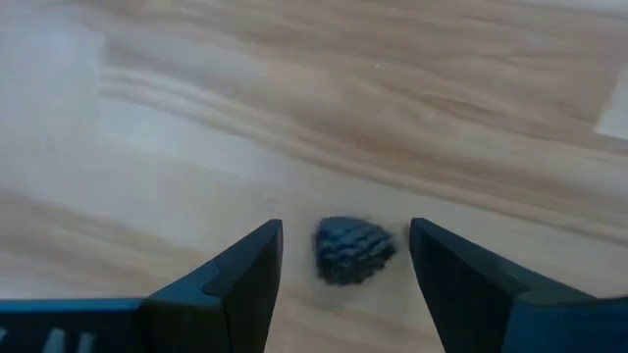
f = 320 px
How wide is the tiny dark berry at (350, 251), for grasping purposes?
0.028 m
